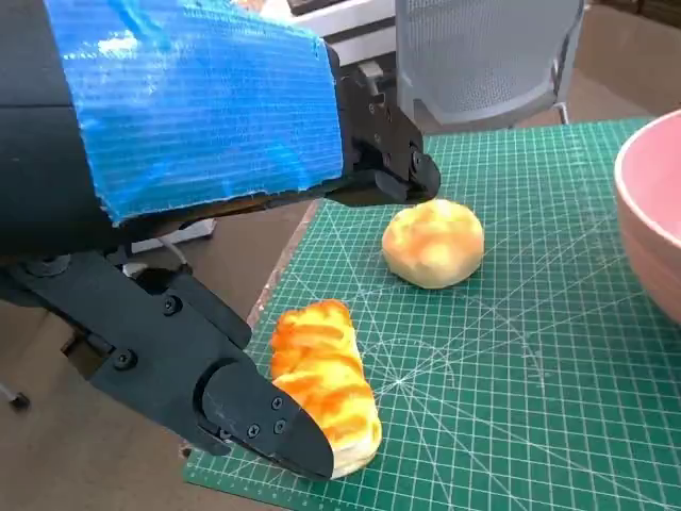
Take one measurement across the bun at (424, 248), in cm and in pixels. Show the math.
Actual span ≈ 7.8 cm
Edges: (385, 261), (483, 229)
Span in pixels = √((483 − 385)² + (261 − 229)²) = 103 px
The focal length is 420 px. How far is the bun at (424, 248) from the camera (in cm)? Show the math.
Depth = focal length × actual span ÷ span in pixels = 420 × 7.8 ÷ 103 = 31.8 cm
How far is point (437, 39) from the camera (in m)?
0.91
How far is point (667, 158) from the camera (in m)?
0.27
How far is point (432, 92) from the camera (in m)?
1.02
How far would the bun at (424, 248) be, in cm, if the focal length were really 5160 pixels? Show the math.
Depth = focal length × actual span ÷ span in pixels = 5160 × 7.8 ÷ 103 = 390.8 cm
